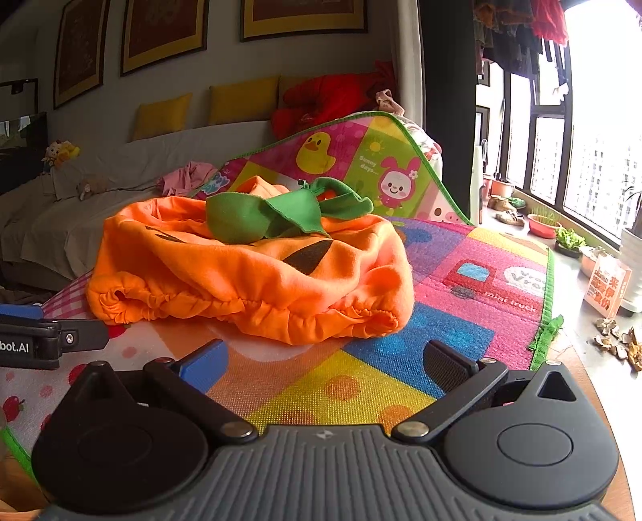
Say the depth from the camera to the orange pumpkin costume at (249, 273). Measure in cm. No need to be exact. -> 20 centimetres
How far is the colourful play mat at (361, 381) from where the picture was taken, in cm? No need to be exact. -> 19 centimetres
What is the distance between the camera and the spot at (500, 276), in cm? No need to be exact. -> 31 centimetres
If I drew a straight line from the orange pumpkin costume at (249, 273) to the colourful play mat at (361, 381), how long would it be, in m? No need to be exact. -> 0.11 metres
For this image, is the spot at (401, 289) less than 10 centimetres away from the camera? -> no
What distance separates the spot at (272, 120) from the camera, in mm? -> 1195 millimetres
